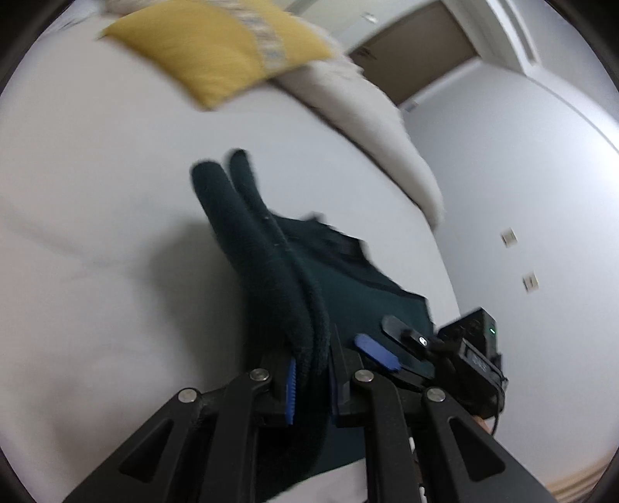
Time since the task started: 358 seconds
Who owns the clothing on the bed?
The photo can't show who owns it.
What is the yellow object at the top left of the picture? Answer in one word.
Pillow
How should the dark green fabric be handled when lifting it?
Grip it firmly but gently and lift it slowly so it doesn't slip, snag or stretch.
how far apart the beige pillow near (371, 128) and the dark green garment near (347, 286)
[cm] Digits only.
54.5
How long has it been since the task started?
It has been 358 seconds since the task started.
